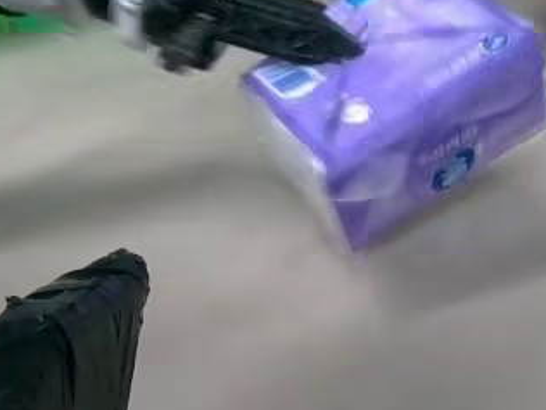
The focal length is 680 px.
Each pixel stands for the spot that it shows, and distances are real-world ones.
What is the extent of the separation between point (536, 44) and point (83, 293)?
0.290m

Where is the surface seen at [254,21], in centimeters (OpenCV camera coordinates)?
(-0.8, -8.9, 33.3)

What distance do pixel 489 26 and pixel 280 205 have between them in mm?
155

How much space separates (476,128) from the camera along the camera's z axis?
326 mm

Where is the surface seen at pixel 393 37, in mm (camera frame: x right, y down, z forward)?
(59, -83, 335)

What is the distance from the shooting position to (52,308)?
0.253ft

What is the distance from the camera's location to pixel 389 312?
329mm

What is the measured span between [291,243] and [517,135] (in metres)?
0.132

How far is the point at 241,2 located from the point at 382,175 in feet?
0.355

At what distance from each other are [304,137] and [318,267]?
0.260ft

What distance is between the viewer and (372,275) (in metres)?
0.352

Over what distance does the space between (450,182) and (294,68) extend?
0.096 meters

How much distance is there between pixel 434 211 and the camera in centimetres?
38.7

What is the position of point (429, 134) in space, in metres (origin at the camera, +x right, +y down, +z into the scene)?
(0.073, -0.033, 0.314)

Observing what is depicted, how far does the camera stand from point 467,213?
1.257 feet

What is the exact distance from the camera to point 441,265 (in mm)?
352

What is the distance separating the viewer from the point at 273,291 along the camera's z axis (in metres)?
0.348

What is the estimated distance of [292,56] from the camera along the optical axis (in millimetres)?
338
